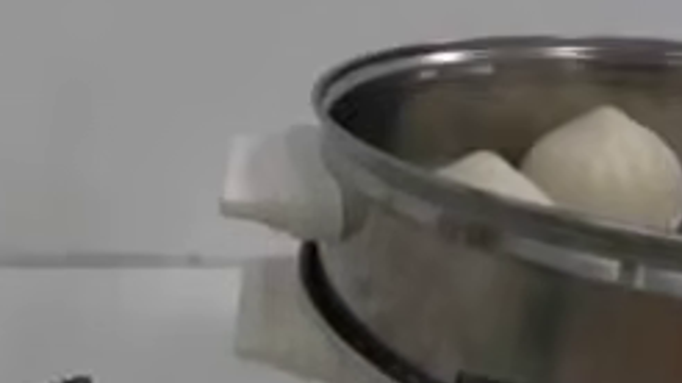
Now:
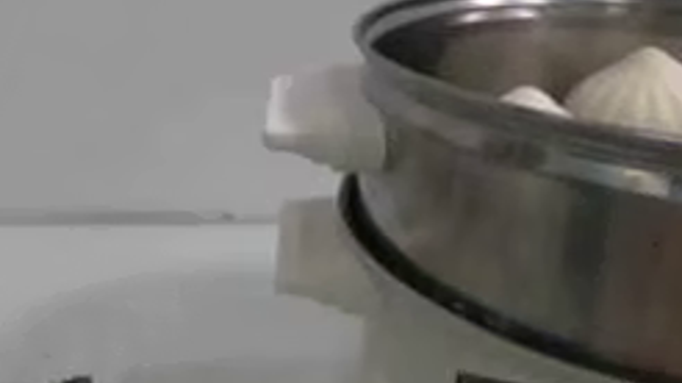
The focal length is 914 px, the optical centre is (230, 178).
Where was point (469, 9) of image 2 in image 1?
[431, 65]
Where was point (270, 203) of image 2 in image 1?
[235, 250]
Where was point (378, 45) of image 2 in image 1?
[336, 109]
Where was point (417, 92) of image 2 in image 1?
[373, 165]
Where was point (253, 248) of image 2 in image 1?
[215, 301]
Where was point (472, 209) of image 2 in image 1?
[428, 284]
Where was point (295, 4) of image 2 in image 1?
[262, 48]
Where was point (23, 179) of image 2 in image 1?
out of view
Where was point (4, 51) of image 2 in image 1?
out of view
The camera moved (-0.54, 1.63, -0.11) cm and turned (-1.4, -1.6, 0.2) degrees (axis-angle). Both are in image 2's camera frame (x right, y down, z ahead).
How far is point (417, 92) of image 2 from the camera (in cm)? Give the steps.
Match in image 1: (373, 165)
Lens distortion: small
With the camera's turn undone = (373, 165) rotated by (1.4, 1.6, -0.2) degrees = (399, 142)
Disparity in y = 142 - 92 = 50 px
Pixels from centre = 142 - 178 = -36 px
Depth = (focal length × move down - pixels from centre × move ahead) / disparity = (914 × 1.63 - (-36) × (-0.11)) / 50 = (1489.82 - 3.96) / 50 = 1485.86 / 50 = 29.7 cm
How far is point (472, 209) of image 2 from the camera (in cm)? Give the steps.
Match in image 1: (428, 284)
Lens distortion: small
With the camera's turn undone = (428, 284) rotated by (1.4, 1.6, -0.2) degrees = (455, 261)
Disparity in y = 261 - 209 = 52 px
Pixels from centre = 261 - 178 = 83 px
Depth = (focal length × move down - pixels from centre × move ahead) / disparity = (914 × 1.63 - 83 × (-0.11)) / 52 = (1489.82 - (-9.13)) / 52 = 1498.95 / 52 = 28.8 cm
